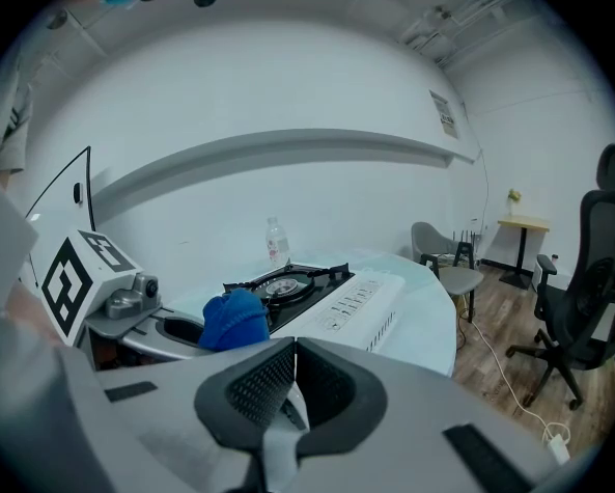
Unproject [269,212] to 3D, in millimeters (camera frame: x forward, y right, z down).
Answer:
(965, -240, -218)

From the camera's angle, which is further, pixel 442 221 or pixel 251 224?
pixel 442 221

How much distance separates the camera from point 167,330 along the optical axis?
0.103 meters

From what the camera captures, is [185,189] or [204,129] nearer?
[204,129]

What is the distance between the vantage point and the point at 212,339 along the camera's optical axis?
10.1cm

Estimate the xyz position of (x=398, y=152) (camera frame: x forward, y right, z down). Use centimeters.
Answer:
(120.5, 81.7, -85.1)

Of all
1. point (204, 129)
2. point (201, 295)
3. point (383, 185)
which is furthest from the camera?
point (383, 185)

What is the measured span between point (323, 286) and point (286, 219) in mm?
778

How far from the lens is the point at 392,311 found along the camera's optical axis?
21.0 centimetres

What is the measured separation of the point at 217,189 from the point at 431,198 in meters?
1.921

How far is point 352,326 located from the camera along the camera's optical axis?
0.166 m

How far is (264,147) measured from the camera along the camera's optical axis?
2.955ft

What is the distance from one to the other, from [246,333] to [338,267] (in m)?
0.228

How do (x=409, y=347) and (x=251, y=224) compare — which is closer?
(x=409, y=347)

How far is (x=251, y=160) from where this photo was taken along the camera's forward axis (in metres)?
0.888

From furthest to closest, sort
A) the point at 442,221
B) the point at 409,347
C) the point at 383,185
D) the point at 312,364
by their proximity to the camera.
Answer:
1. the point at 442,221
2. the point at 383,185
3. the point at 409,347
4. the point at 312,364

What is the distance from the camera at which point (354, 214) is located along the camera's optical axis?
1.142 metres

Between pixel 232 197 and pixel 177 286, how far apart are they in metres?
0.703

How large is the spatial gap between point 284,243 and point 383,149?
1.211 m

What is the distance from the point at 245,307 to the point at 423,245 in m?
1.315

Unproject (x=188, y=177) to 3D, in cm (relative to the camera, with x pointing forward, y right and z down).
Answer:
(78.7, -72.7, -43.8)

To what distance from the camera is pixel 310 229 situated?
1.059 m

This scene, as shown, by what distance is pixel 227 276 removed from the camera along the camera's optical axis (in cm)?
76.6
